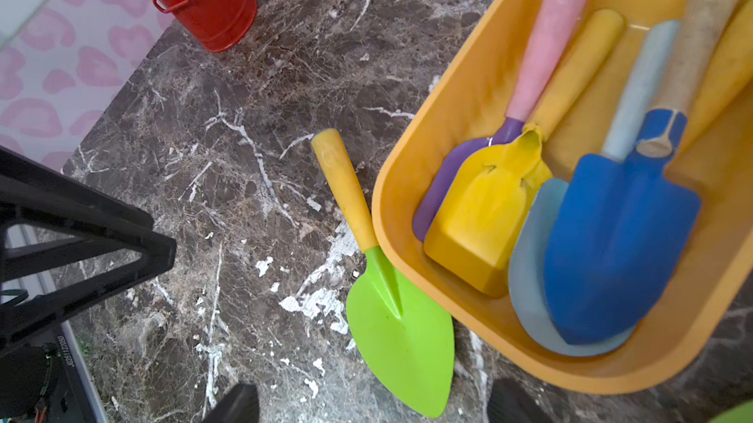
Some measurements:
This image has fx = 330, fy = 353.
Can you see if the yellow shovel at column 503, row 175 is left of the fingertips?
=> No.
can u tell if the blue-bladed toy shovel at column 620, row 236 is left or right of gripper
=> Right.
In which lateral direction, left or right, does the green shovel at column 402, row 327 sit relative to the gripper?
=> Right.
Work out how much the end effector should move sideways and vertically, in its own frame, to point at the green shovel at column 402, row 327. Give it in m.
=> Right by 0.023m, down by 0.083m.
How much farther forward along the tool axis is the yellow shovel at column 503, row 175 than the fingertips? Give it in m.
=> 0.139m.
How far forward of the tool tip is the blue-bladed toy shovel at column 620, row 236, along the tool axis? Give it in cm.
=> 8.9cm.
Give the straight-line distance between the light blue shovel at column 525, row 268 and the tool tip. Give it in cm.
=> 12.0cm.
